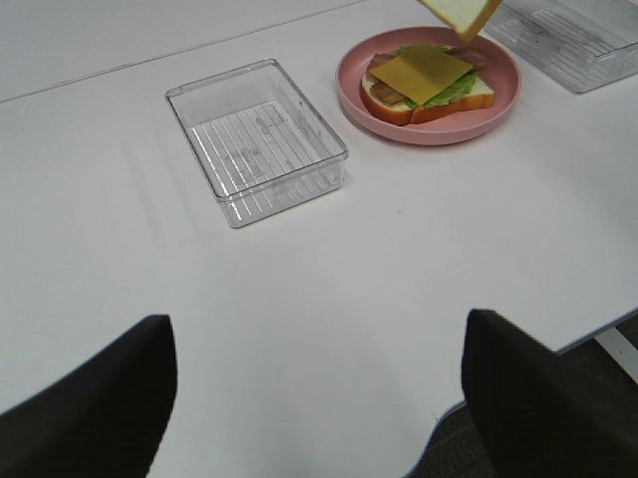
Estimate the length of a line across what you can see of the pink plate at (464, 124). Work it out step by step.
Real size ≈ 20.4 cm
Edge pixels: (338, 86), (520, 86)
Size in pixels = 520 − 338 = 182 px
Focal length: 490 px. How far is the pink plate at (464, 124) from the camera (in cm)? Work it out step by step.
Distance = focal length × real size ÷ size in pixels = 490 × 20.4 ÷ 182 = 54.9 cm
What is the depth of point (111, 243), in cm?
46.8
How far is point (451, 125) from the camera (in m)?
0.546
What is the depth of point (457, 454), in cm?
105.8
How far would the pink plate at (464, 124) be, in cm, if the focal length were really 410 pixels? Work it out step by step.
Distance = focal length × real size ÷ size in pixels = 410 × 20.4 ÷ 182 = 46.0 cm
